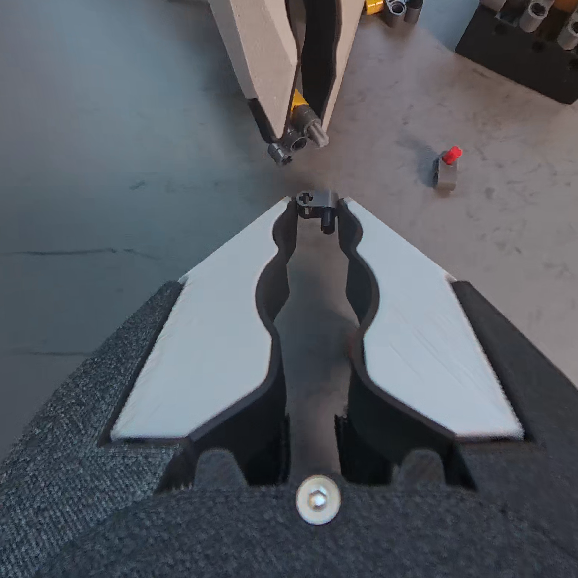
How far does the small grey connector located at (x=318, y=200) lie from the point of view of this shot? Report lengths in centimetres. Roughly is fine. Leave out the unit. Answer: 14
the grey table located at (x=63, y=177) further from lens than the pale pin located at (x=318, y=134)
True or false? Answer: True.
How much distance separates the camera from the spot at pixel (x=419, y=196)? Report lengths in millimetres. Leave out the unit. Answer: 157
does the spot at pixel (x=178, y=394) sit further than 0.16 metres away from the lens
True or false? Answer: False.
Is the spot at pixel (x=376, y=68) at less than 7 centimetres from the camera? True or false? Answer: False.
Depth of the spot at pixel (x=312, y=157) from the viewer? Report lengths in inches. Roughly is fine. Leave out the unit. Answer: 6
